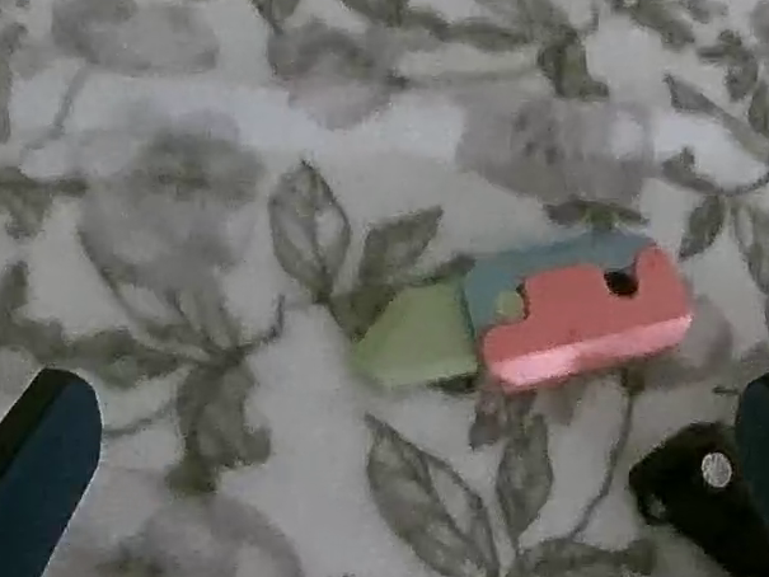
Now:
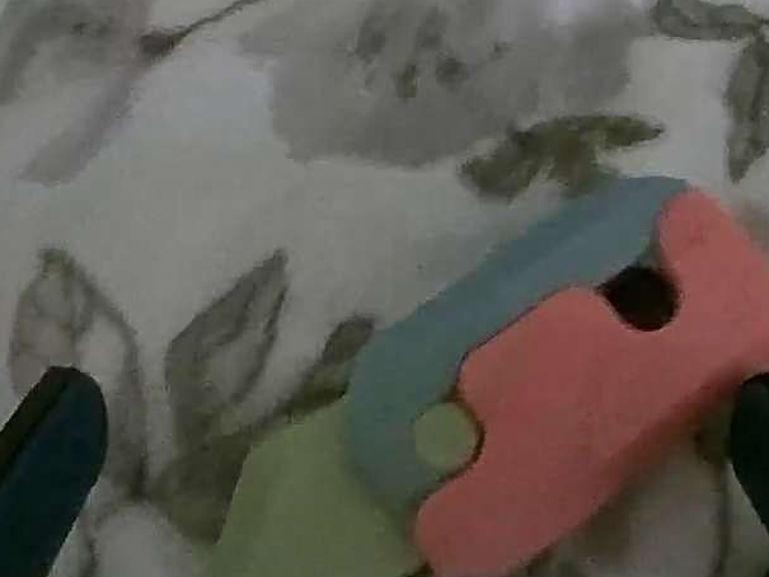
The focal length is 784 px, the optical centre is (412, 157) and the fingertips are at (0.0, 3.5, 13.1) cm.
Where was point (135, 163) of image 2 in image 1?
[371, 138]
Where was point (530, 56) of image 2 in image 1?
[594, 165]
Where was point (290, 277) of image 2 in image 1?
[441, 223]
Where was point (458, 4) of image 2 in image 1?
[567, 123]
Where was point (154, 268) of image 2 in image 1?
[368, 192]
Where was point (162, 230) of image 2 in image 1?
[378, 176]
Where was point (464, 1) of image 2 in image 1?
[570, 123]
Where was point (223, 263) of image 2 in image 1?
[409, 203]
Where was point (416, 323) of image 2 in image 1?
[507, 257]
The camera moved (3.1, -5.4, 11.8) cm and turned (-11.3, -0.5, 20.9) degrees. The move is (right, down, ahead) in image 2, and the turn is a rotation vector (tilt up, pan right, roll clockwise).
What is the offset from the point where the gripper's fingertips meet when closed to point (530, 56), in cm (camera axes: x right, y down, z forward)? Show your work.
Same point in image 1: (594, 165)
Lens distortion: small
Corrected for the turn = (594, 165) rotated by (11.3, 0.5, -20.9) degrees = (568, -57)
Parallax in y = -57 − 56 = -113 px
Pixels from centre = -57 − 157 = -214 px
Depth = (focal length × move down − pixels from centre × move ahead) / parallax = (784 × (-5.4) − (-214) × 11.8) / (-113) = (-4233.6 − (-2525.2)) / (-113) = -1708.4 / (-113) = 15.1 cm
Right of the camera = (x − centre x) × depth / focal length = (530 − 412) × 15.1 / 784 = 2.3 cm
Down from the camera = (y − centre y) × depth / focal length = (56 − 157) × 15.1 / 784 = -1.9 cm
Offset = (right, down, depth) − fingertips = (2.3, -1.9, 15.1) − (0.0, 3.5, 13.1) = (2.3, -5.4, 2.0) cm
If I closed now, would that point be between the fingertips? no
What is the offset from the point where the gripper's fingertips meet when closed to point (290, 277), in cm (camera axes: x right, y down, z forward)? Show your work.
Same point in image 1: (441, 223)
Lens distortion: small
Corrected for the turn = (441, 223) rotated by (11.3, 0.5, -20.9) degrees = (442, 55)
Parallax in y = 55 − 277 = -222 px
Pixels from centre = 55 − 157 = -102 px
Depth = (focal length × move down − pixels from centre × move ahead) / parallax = (784 × (-5.4) − (-102) × 11.8) / (-222) = (-4233.6 − (-1203.6)) / (-222) = -3030 / (-222) = 13.6 cm
Right of the camera = (x − centre x) × depth / focal length = (290 − 412) × 13.6 / 784 = -2.1 cm
Down from the camera = (y − centre y) × depth / focal length = (277 − 157) × 13.6 / 784 = 2.1 cm
Offset = (right, down, depth) − fingertips = (-2.1, 2.1, 13.6) − (0.0, 3.5, 13.1) = (-2.1, -1.4, 0.5) cm
If I closed now, would that point be between the fingertips? maybe
